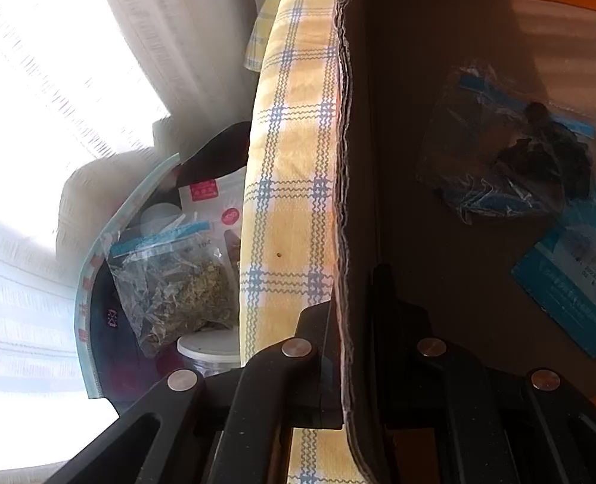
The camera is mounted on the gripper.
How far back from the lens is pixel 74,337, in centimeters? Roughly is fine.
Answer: 36
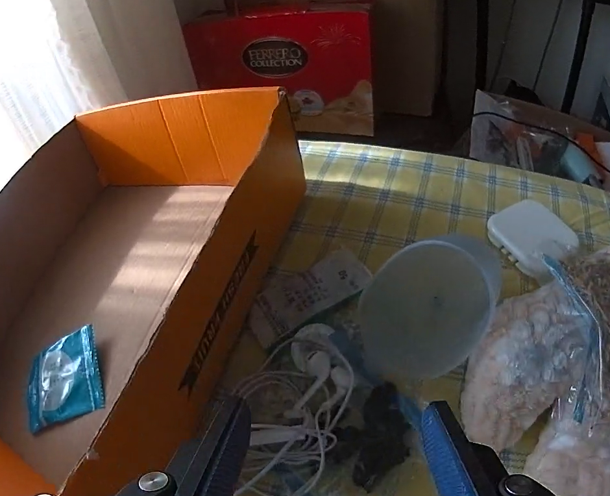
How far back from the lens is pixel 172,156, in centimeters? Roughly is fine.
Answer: 34
